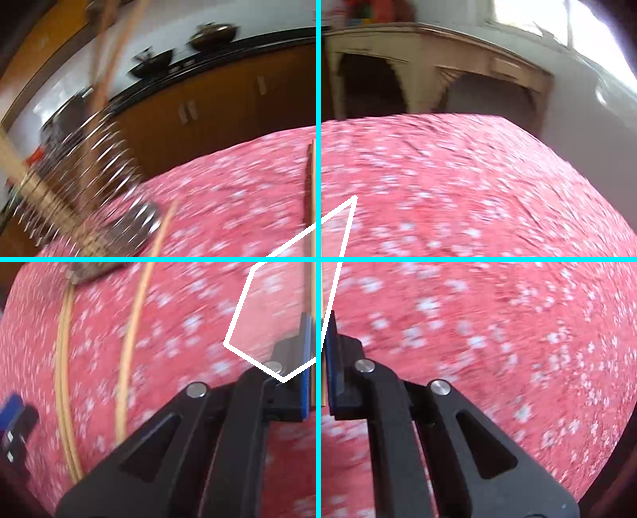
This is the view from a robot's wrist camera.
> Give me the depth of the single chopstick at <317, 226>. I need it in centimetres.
17.0 cm
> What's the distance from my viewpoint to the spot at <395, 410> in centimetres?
5.7 cm
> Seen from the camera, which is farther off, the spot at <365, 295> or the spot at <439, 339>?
the spot at <365, 295>
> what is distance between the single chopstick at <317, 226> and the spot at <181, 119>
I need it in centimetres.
125.3 cm
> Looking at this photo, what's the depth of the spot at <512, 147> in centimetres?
25.6 cm
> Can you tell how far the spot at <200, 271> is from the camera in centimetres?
16.0 cm
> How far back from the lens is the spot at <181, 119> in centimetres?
95.2 cm
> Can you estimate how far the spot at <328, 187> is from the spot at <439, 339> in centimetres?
14.9 cm
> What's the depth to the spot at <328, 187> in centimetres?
20.4 cm
